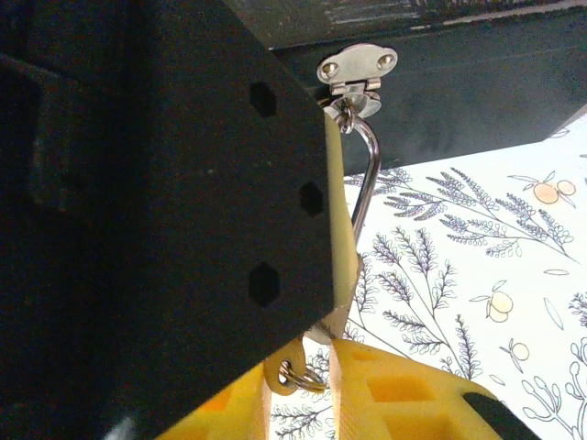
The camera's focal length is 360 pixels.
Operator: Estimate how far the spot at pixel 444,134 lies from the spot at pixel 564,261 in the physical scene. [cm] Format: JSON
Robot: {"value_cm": 8.0}
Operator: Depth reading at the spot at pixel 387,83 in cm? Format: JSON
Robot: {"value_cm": 11.6}
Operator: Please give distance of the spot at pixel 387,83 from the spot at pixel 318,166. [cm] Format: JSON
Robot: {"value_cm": 7.0}
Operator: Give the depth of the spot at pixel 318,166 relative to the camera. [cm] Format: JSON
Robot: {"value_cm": 6.1}
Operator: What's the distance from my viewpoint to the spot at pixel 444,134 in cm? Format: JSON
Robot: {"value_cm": 15.5}
